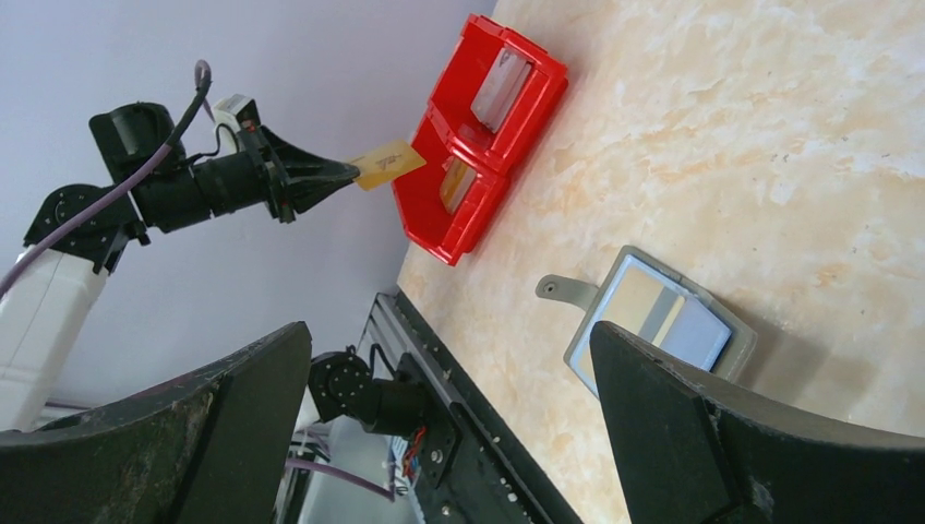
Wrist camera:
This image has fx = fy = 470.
[request] Could you work out how far sideways the hand has to go to line up with the gold card at (x=387, y=164)? [mm]
[reply] 81 mm to the left
[request] If the hand keeps moving straight where it points, how far until the fingertips are level with the gold card at (x=387, y=164)? [mm]
[reply] 355 mm
